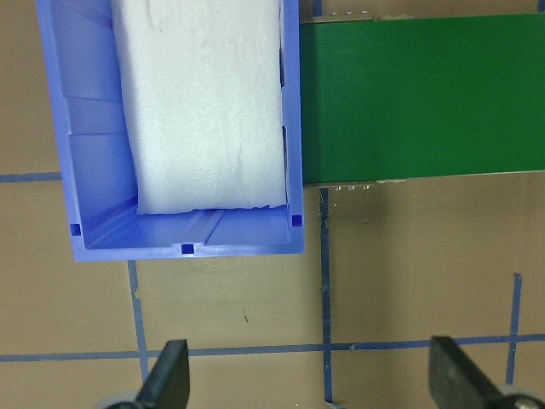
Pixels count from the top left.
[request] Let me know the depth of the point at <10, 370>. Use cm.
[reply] 52.1cm or so.
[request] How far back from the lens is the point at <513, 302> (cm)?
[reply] The point at <513, 302> sits about 49.6cm away.
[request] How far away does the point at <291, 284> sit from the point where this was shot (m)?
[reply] Its depth is about 0.492m.
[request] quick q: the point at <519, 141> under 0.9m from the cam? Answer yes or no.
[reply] Yes.
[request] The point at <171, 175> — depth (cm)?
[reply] About 43.2cm.
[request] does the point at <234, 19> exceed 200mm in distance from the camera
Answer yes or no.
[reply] Yes.
